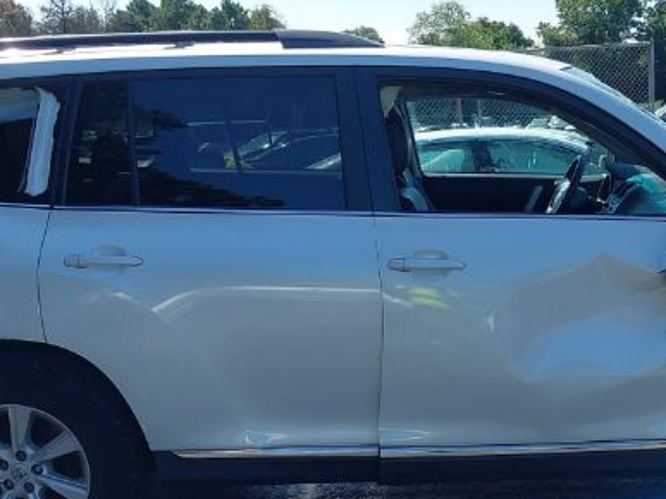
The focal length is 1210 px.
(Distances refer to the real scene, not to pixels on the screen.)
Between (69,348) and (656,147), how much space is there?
2345 mm

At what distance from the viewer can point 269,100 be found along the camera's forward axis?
4714mm

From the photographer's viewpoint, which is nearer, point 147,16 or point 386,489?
point 386,489

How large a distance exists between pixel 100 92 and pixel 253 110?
0.59m

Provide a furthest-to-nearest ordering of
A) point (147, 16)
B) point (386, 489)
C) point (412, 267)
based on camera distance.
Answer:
1. point (147, 16)
2. point (386, 489)
3. point (412, 267)

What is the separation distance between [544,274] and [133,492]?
1791 mm

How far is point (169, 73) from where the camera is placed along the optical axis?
4748 mm

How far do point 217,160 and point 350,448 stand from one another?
3.93 feet

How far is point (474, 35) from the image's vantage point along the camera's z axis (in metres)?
61.0

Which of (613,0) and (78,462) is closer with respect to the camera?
(78,462)

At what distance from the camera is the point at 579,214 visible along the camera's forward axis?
474cm

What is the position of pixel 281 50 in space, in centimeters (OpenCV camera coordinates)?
(-20, -77, 483)

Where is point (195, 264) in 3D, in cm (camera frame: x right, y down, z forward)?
(-50, 6, 453)

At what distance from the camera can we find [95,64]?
4.80 metres

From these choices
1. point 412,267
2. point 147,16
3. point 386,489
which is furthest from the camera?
point 147,16

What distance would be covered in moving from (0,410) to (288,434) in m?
1.11

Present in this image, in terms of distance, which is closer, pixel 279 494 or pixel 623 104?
pixel 623 104

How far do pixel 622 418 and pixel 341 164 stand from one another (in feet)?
4.70

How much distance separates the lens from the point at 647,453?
451cm

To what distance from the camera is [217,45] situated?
499 centimetres

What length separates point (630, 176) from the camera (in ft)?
16.1

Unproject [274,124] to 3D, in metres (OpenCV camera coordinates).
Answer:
(-0.22, -0.47, 4.69)

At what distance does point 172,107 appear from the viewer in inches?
186
